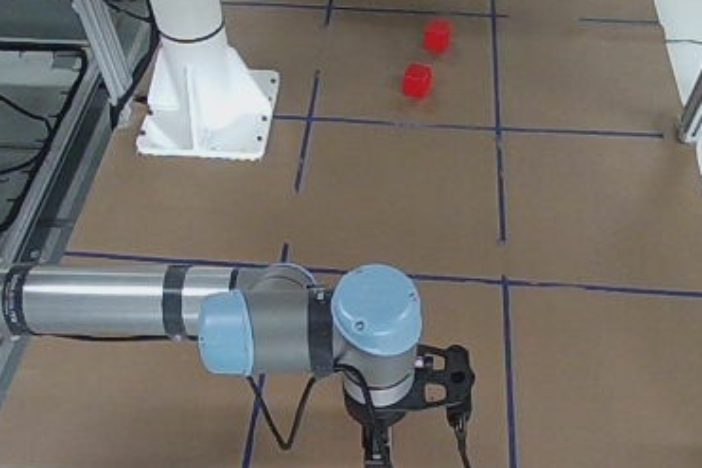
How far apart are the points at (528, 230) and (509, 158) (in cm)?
19.0
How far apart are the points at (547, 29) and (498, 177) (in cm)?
52.5
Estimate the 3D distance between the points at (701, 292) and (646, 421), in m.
0.286
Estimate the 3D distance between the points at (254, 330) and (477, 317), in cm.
66.5
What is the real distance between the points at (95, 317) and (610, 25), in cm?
144.4
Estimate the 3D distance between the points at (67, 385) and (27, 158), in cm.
162.7
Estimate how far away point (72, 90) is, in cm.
262.7
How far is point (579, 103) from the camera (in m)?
1.520
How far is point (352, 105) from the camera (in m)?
1.512
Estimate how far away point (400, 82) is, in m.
1.549
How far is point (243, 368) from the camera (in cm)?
61.3
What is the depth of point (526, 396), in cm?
111.2
